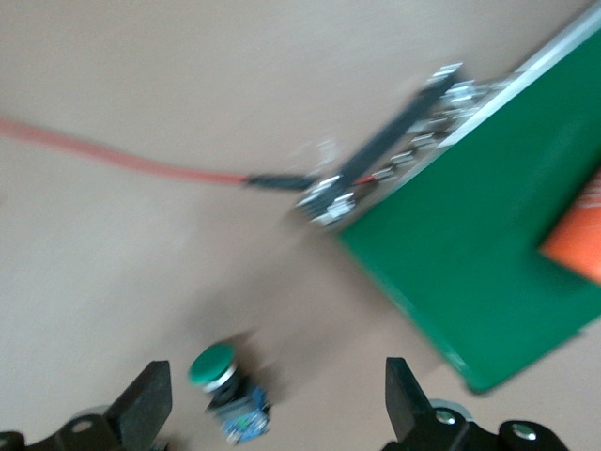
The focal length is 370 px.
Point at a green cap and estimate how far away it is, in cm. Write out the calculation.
Pixel: (213, 362)
Endpoints: (192, 383), (229, 345)
Apparent span = sqrt((229 - 192)^2 + (383 - 345)^2) = 53 px
True span ≈ 4.0 cm
Distance from the camera = focal length * true span / apparent span = 370 * 4.0 / 53 = 27.9 cm
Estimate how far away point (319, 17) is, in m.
0.239
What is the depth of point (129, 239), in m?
0.280
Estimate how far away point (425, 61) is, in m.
0.247
